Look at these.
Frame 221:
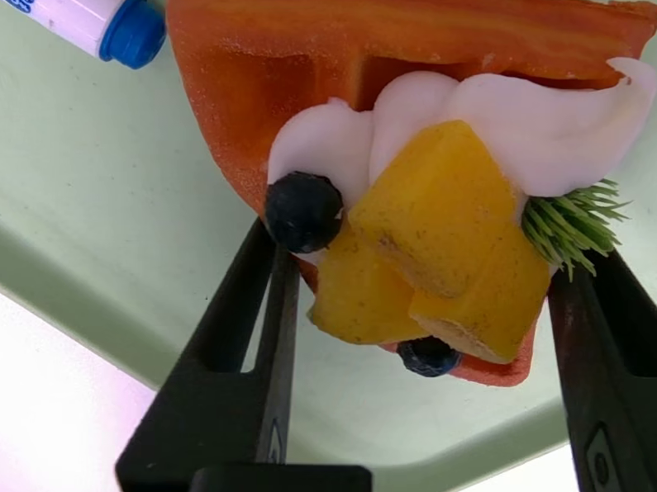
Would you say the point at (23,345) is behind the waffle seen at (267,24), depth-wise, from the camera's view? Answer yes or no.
Yes.

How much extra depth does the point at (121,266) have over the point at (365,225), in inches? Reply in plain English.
It's 2.7 inches deeper.

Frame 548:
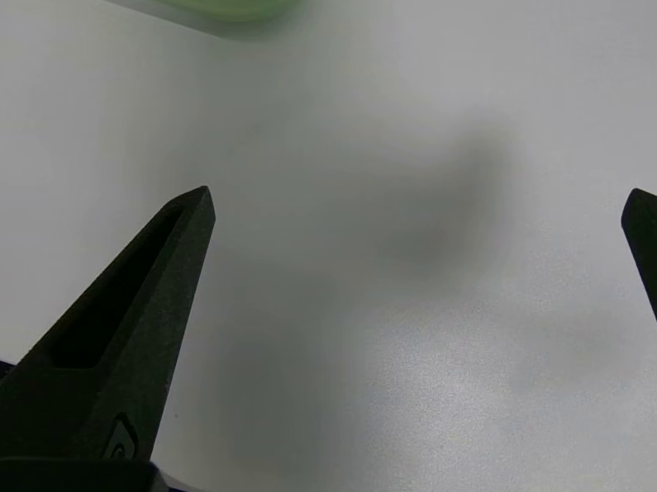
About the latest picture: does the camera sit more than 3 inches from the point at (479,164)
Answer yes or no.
Yes.

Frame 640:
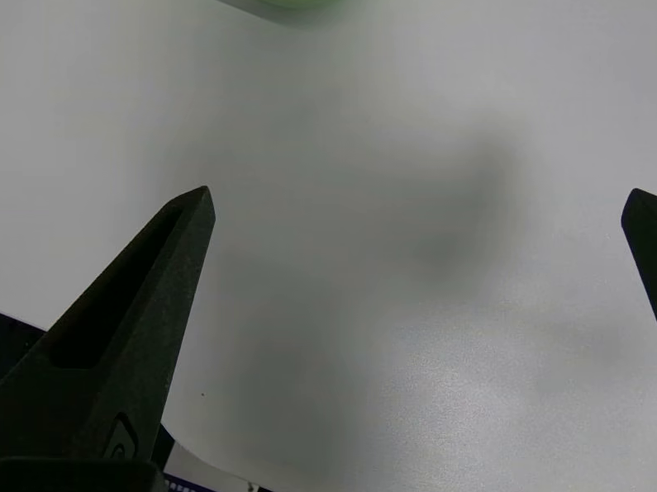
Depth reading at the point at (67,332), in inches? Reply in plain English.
Maybe 3.1 inches.

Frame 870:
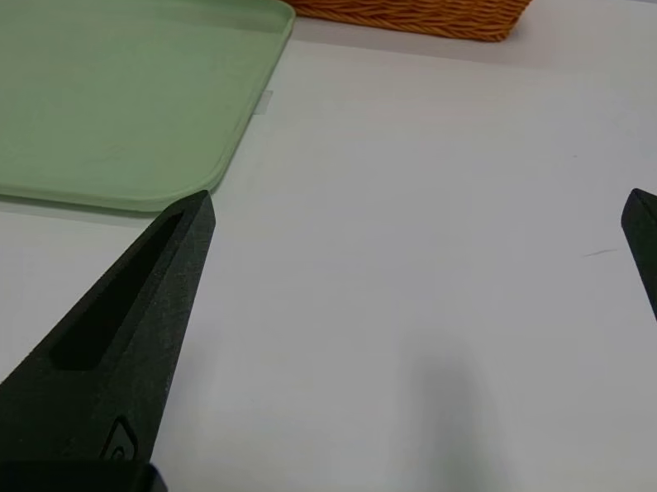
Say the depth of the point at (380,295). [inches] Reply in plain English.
About 9.4 inches.

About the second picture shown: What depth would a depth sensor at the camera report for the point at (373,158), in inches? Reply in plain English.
It's about 7.9 inches away.

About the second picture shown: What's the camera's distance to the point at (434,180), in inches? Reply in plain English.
The depth is 7.9 inches.

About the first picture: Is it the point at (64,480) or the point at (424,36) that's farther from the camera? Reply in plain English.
Probably the point at (64,480).

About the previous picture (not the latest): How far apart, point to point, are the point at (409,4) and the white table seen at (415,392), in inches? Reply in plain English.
Approximately 5.8 inches.

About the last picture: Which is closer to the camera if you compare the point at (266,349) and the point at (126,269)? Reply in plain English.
It's the point at (126,269).

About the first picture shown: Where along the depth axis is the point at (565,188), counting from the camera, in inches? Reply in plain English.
That's 3.4 inches.

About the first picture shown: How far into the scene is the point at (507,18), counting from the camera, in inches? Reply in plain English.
I'd estimate 3.5 inches.

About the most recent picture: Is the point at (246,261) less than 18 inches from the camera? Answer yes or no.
Yes.

